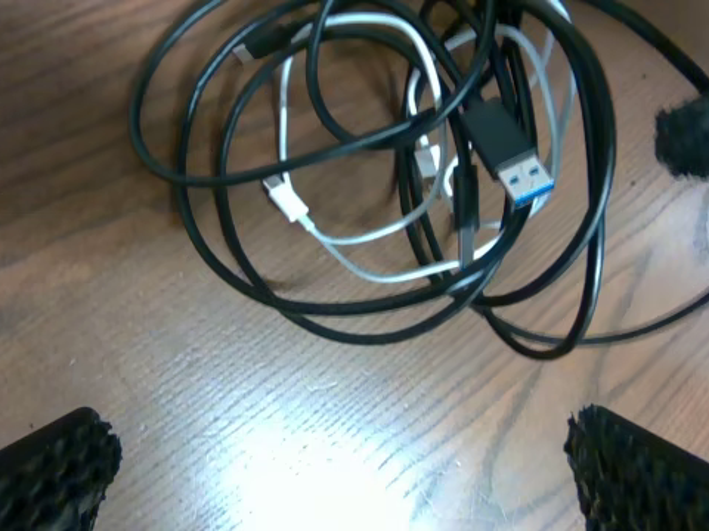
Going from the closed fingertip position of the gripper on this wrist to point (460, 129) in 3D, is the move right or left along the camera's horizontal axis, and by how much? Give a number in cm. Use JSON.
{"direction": "right", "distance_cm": 4.0}

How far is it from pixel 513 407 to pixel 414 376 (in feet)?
0.22

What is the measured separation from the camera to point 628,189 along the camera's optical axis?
31.2 centimetres

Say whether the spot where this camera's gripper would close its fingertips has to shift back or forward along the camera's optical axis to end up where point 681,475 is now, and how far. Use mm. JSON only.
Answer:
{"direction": "back", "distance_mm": 26}

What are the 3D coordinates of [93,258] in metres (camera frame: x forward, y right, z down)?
(0.192, -0.107, -0.003)

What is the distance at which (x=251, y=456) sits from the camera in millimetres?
216

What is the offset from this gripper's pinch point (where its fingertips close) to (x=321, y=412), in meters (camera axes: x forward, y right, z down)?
(0.134, -0.013, 0.036)

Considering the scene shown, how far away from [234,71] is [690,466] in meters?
0.21

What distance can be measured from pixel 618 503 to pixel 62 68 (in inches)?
9.02

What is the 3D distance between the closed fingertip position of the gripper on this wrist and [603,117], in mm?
119

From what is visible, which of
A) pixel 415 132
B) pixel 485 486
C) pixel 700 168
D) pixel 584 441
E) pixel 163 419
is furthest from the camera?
pixel 485 486

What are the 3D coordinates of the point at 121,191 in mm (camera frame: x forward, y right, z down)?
(197, -97, -31)

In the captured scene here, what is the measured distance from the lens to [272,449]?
0.22 meters

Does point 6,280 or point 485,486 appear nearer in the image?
point 6,280

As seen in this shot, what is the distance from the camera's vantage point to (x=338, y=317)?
9.18 inches

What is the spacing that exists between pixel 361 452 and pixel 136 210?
154mm

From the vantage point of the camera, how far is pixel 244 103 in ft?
0.70

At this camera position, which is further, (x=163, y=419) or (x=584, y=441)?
(x=163, y=419)

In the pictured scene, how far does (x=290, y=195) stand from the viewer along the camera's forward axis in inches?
8.59

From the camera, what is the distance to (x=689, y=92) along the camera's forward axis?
0.34 meters

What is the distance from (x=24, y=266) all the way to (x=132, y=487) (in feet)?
0.33

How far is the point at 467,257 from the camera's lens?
0.18 meters

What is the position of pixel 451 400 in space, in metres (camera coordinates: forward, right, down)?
(0.257, 0.051, 0.072)

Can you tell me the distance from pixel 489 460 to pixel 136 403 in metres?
0.19

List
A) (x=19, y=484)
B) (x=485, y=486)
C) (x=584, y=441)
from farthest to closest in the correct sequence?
(x=485, y=486) > (x=584, y=441) > (x=19, y=484)

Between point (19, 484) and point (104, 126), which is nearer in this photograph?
point (19, 484)

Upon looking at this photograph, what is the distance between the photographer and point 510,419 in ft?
0.89
